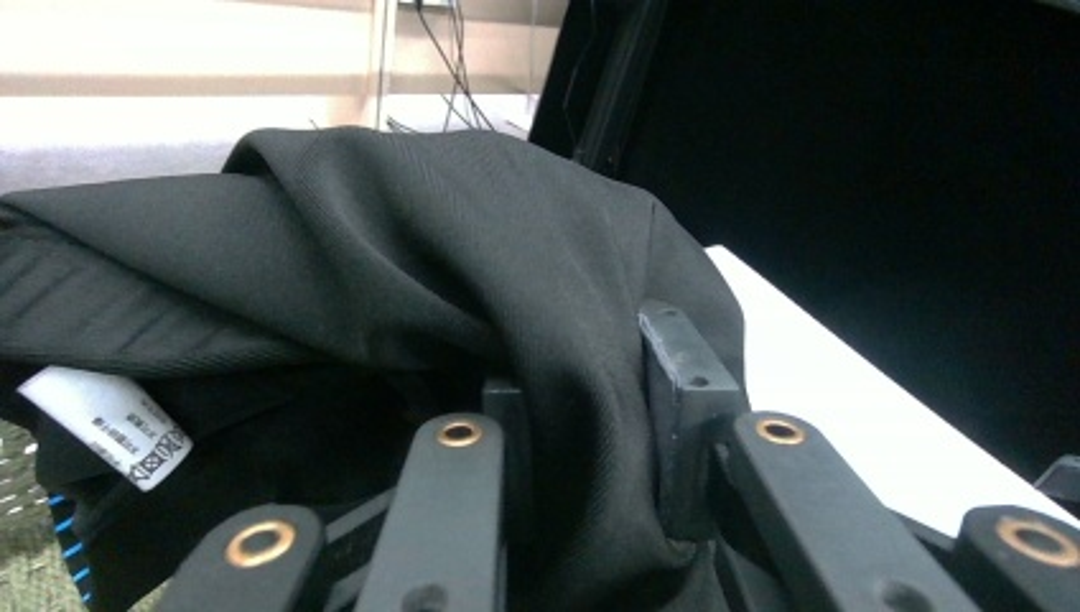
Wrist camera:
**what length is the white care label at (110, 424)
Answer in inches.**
1.1 inches.

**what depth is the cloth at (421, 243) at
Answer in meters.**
The cloth at (421, 243) sits about 0.091 meters away.

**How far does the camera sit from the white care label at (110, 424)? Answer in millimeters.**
It's about 96 millimeters away.

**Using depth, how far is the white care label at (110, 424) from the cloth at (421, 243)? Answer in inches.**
Approximately 2.5 inches.

